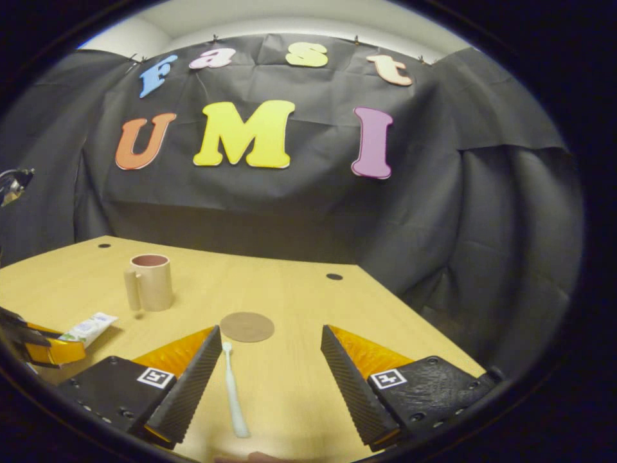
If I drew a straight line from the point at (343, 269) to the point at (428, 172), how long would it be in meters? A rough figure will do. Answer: 0.51 m
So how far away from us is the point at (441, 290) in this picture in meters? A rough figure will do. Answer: 0.67 m
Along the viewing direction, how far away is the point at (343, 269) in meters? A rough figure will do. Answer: 0.66 m
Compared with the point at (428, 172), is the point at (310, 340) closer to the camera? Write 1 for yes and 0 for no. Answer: 1
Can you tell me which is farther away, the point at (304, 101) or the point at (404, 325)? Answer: the point at (304, 101)
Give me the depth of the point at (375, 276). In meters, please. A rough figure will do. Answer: 0.73 m
